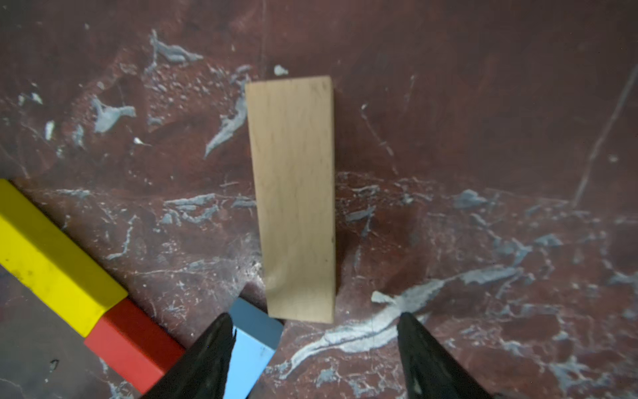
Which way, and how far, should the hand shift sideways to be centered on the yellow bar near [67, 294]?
13.3 centimetres left
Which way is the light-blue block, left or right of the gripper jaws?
left
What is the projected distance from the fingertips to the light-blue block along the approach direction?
0.8 centimetres
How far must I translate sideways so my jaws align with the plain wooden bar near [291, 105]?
0.8 centimetres left
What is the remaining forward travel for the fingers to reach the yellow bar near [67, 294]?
2.2 centimetres
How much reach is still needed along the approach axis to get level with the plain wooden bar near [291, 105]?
1.7 centimetres
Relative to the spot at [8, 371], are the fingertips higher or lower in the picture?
higher
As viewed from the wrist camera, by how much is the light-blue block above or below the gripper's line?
1.5 centimetres down
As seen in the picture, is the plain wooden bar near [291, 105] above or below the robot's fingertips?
above
